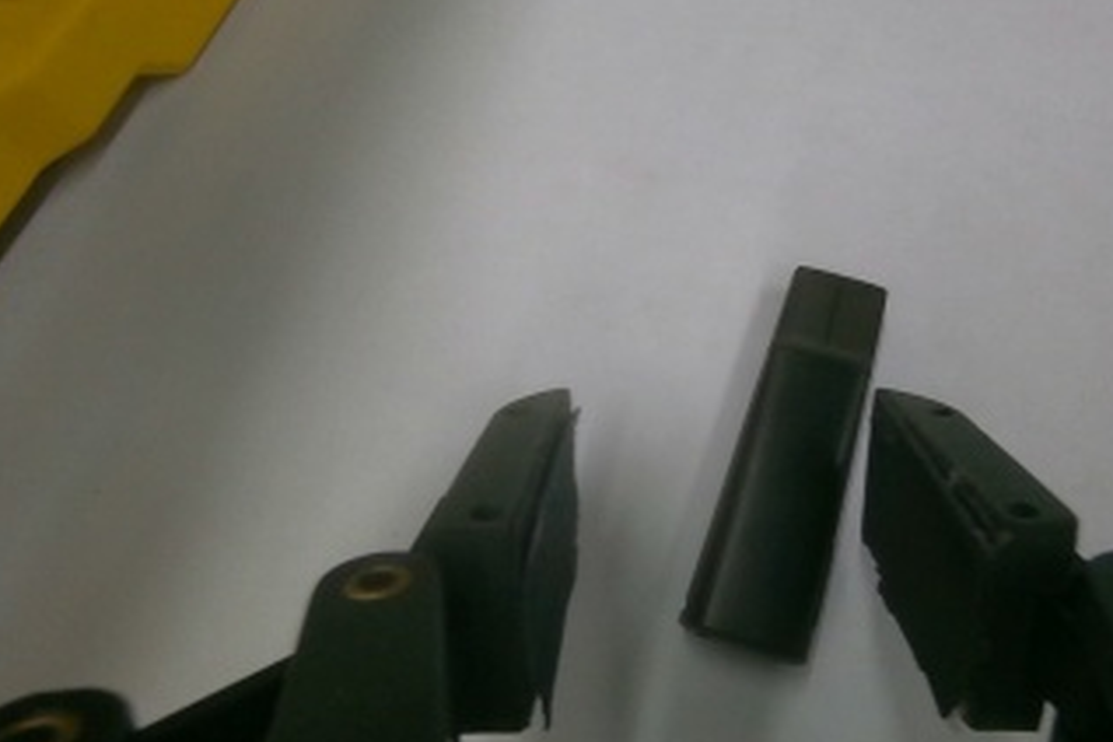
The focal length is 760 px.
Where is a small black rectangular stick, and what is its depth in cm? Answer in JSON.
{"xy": [789, 467], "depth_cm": 11.5}
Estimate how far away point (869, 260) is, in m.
0.13
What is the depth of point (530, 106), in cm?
14.7
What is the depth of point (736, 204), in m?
0.14
